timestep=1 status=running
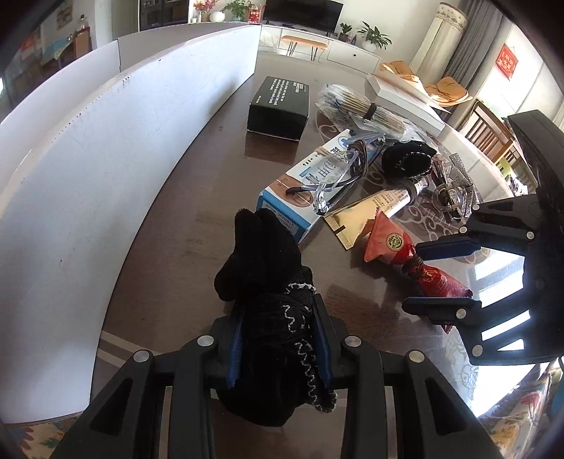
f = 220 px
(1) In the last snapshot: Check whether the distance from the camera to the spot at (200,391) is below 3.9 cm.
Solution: No
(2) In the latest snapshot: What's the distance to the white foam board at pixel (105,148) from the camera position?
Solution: 7.9 cm
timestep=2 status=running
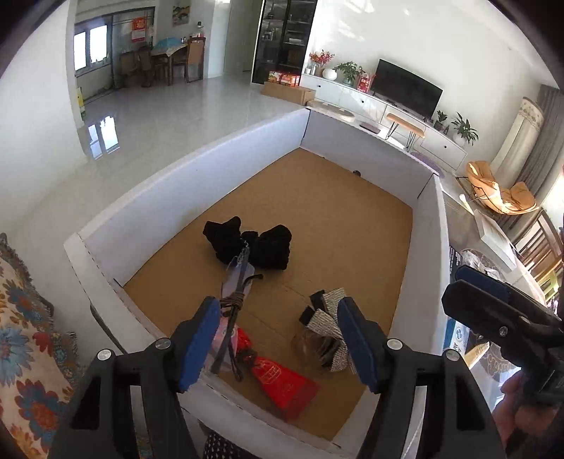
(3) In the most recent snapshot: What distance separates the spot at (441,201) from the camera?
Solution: 26.4 cm
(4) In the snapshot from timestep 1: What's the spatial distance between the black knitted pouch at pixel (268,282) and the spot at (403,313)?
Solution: 11.9 cm
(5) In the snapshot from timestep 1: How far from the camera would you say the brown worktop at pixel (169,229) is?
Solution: 14.8 cm
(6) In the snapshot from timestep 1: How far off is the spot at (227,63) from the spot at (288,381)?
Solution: 29.9 cm
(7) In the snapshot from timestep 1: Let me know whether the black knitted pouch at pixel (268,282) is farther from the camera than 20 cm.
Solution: No
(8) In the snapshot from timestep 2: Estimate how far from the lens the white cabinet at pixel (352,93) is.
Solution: 220.8 cm
